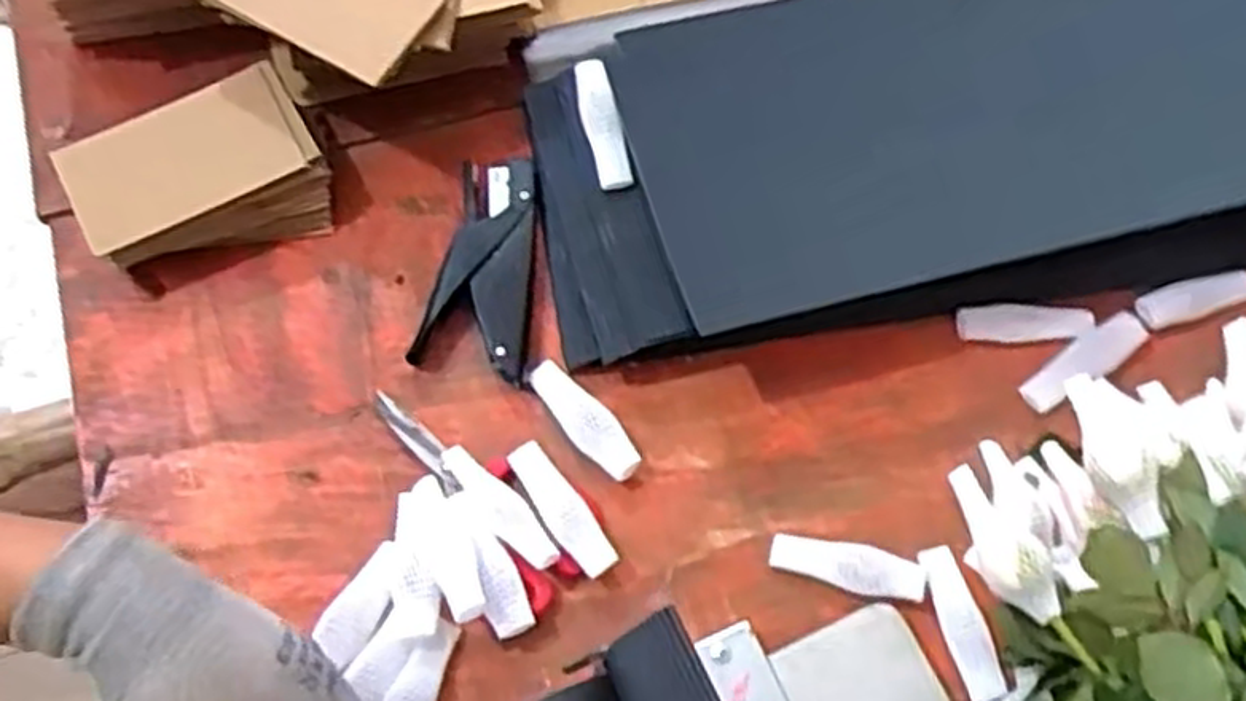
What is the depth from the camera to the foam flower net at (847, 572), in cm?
62.0
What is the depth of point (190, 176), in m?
0.657
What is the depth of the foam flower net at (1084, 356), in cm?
67.6
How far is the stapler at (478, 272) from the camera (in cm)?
67.7
